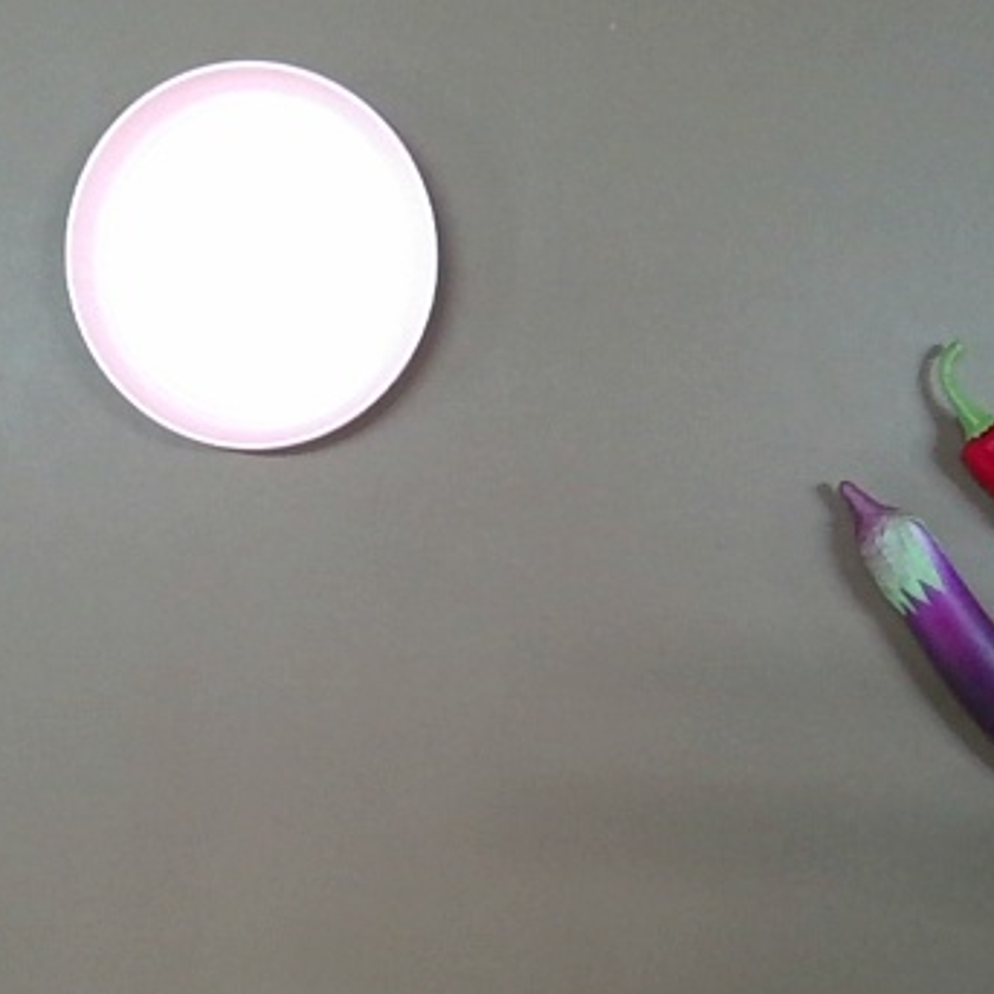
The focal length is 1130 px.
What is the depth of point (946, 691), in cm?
64.7
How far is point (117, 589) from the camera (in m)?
0.65
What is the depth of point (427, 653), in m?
0.65
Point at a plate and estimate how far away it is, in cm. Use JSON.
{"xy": [250, 250], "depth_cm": 61.1}
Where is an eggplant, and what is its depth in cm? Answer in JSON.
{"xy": [986, 670], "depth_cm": 60.8}
